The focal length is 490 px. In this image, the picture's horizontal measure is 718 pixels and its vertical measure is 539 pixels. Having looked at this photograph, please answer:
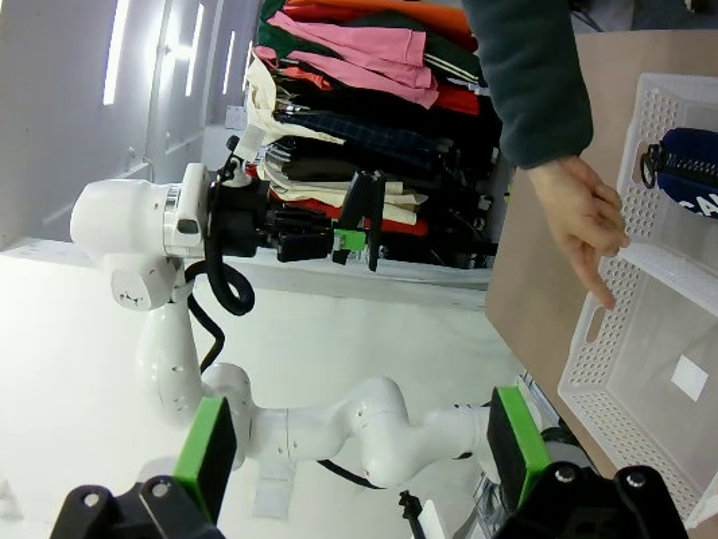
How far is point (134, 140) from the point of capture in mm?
3456

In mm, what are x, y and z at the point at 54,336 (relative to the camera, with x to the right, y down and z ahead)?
(-1356, 300, 1875)

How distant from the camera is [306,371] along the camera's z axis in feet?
6.747

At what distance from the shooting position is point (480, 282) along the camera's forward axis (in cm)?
232.3

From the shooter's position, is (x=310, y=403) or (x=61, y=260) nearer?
(x=61, y=260)

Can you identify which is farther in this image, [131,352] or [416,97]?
[131,352]

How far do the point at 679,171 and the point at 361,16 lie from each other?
152.1 centimetres

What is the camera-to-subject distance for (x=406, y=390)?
2133mm

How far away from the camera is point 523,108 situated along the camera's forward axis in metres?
0.386

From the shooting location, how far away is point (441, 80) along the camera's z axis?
170.7cm

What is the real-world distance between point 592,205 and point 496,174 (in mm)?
2739

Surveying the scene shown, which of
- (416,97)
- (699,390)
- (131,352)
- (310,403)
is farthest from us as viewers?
(310,403)

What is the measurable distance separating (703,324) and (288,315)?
65.80 inches

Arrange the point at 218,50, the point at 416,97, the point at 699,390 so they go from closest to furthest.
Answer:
the point at 699,390
the point at 416,97
the point at 218,50

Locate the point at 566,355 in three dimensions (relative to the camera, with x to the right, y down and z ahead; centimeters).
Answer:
(32.1, 13.3, 70.5)

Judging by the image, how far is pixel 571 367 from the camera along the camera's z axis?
0.588 meters

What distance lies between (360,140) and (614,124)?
4.175ft

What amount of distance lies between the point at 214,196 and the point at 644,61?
0.587 meters

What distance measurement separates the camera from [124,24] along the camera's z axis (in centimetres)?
272.9

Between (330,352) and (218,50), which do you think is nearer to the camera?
(330,352)

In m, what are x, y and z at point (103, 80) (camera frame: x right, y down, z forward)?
(-1.615, -1.190, 2.632)

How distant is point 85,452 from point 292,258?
221.3cm

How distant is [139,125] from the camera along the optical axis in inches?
137.41
